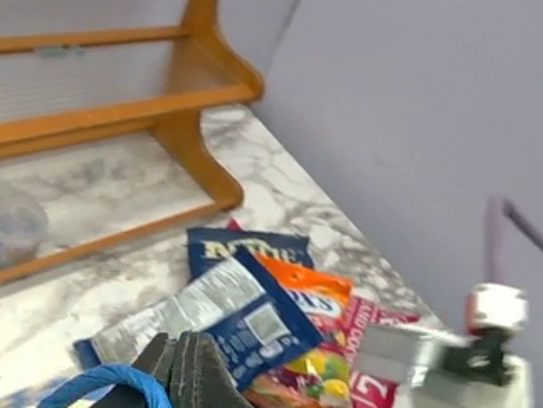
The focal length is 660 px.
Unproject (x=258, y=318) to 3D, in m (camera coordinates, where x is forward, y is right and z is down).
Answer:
(0.595, -0.013, 0.104)

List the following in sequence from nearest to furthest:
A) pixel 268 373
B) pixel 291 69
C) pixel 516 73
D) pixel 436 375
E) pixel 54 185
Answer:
pixel 436 375
pixel 268 373
pixel 54 185
pixel 516 73
pixel 291 69

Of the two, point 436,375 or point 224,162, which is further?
point 224,162

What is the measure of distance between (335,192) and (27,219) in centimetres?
52.1

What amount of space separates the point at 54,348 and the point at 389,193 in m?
0.541

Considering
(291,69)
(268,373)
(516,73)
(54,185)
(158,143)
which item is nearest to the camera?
(268,373)

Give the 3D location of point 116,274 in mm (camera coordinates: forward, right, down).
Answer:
(691, -166, 76)

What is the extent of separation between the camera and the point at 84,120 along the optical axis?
600 millimetres

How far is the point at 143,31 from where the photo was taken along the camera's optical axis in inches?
30.71

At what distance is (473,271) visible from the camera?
88.2cm

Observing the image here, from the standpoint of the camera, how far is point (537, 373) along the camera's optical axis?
835mm

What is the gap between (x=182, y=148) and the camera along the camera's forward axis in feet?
2.866

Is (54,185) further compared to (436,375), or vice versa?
(54,185)

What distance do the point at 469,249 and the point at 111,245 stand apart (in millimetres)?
464

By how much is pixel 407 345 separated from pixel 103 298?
0.446 metres

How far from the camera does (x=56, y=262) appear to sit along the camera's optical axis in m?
0.643

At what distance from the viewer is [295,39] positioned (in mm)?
1047

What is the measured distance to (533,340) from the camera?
829 mm

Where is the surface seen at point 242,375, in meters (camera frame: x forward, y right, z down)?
(0.557, -0.025, 0.148)

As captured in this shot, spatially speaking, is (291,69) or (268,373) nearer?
(268,373)

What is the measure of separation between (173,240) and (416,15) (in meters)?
0.432

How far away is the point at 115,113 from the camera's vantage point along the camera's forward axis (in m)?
0.625

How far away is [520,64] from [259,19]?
381 mm
